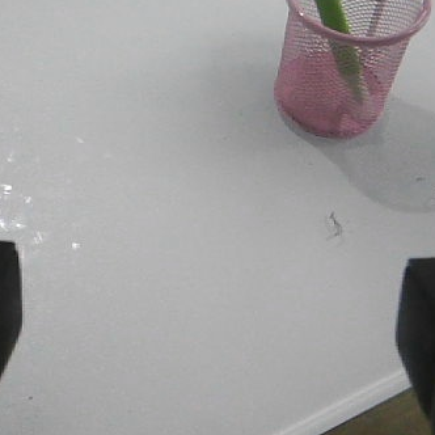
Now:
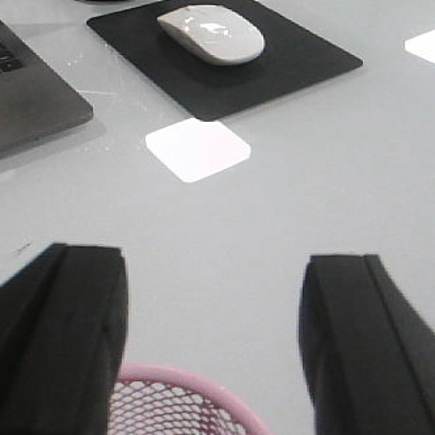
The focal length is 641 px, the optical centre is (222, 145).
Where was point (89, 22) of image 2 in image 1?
out of view
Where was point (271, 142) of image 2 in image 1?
out of view
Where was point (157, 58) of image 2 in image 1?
out of view
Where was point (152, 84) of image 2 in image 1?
out of view
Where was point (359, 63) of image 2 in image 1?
out of view
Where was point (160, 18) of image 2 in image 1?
out of view
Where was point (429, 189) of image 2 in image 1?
out of view
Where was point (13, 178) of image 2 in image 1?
out of view
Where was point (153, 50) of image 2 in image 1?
out of view
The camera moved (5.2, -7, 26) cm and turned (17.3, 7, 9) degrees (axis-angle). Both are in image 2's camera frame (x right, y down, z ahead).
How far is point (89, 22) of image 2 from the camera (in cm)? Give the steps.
Same point in image 1: out of view, so can't triangulate
Depth ≈ 59.9 cm
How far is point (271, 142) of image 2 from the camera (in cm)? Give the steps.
Same point in image 1: out of view, so can't triangulate
Depth ≈ 44.9 cm
